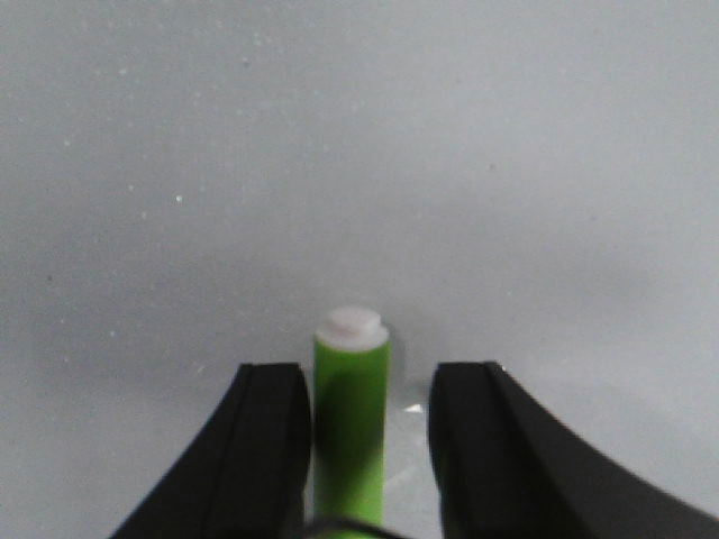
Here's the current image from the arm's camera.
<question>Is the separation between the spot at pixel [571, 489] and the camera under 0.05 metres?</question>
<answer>No</answer>
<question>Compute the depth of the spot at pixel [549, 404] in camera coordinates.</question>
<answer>About 0.124 metres</answer>
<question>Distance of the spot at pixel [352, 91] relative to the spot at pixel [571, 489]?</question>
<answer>About 0.079 metres</answer>
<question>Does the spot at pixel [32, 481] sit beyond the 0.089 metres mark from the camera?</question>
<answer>Yes</answer>
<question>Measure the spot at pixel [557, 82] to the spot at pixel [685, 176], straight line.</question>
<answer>About 0.033 metres</answer>
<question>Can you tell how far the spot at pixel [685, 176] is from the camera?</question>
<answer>About 0.114 metres</answer>
